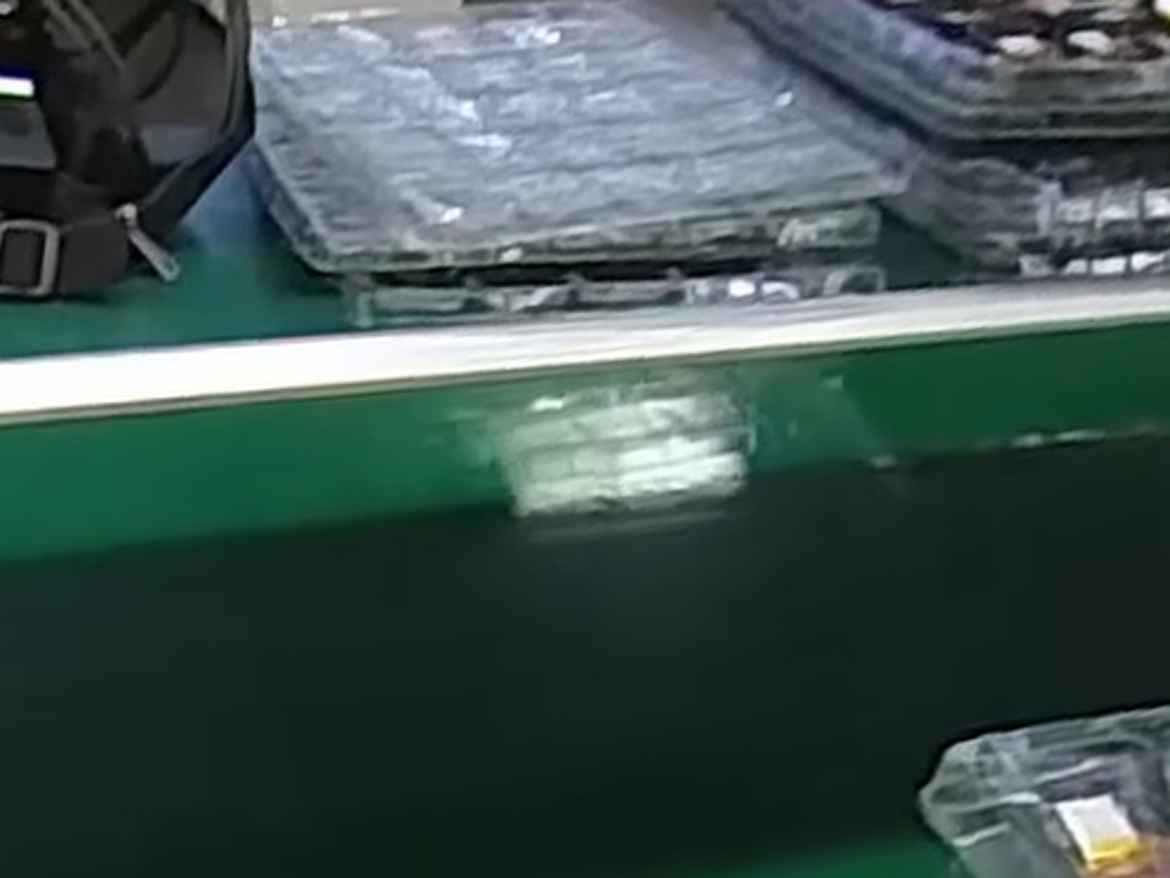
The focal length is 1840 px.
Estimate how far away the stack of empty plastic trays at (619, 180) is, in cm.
98.4
